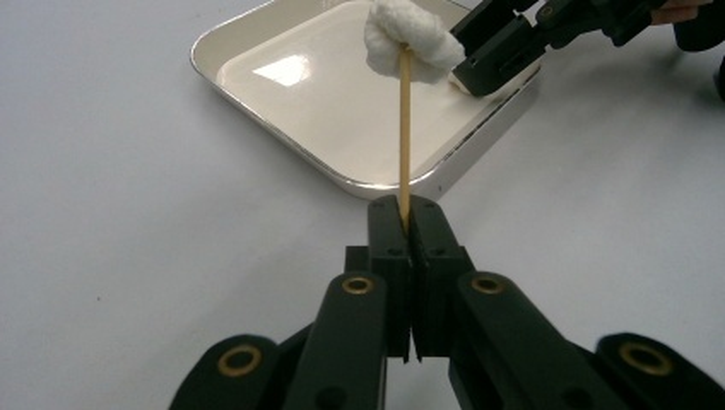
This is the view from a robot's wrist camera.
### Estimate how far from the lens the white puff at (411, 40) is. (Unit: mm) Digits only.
95

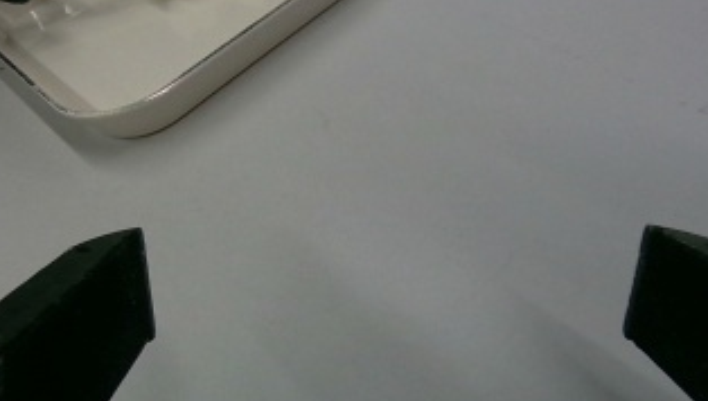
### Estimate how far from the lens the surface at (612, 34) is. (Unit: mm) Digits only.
179

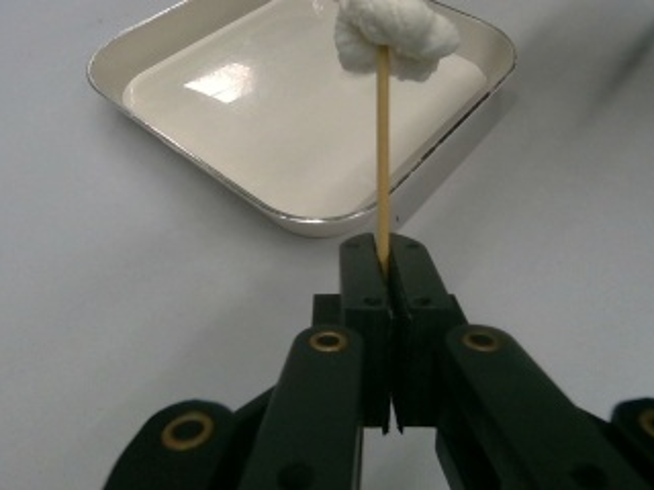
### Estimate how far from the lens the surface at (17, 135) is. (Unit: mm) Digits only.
189

